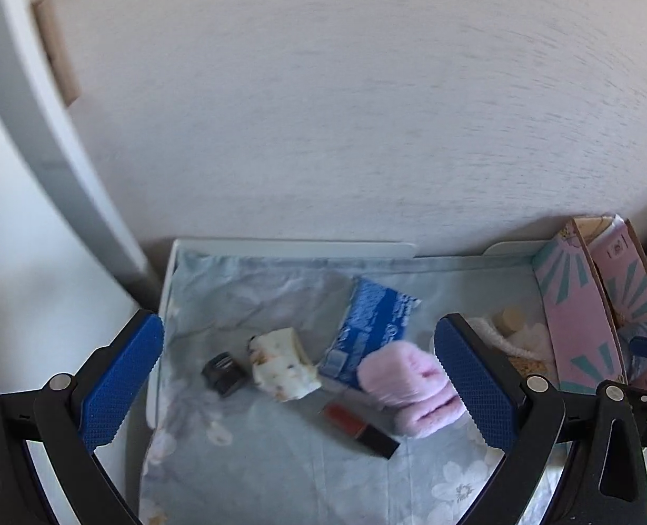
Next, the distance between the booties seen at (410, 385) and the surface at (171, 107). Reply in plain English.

In the real scene, the booties seen at (410, 385) and the surface at (171, 107) are separated by 297 millimeters, point to point.

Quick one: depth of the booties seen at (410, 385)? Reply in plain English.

From the lens, the booties seen at (410, 385) is about 256 millimeters away.

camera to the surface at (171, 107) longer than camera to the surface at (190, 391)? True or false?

false

